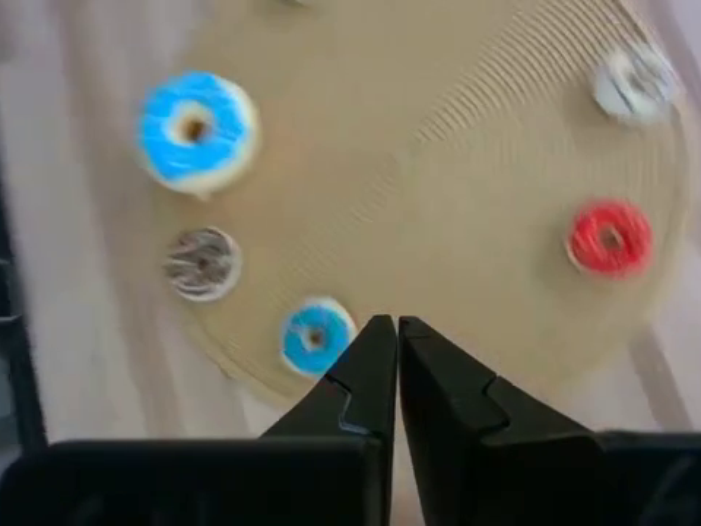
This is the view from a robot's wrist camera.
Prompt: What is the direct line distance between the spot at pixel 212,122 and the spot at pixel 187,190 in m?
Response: 0.048

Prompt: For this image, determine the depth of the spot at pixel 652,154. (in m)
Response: 0.298

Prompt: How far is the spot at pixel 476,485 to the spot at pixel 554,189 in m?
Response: 0.284

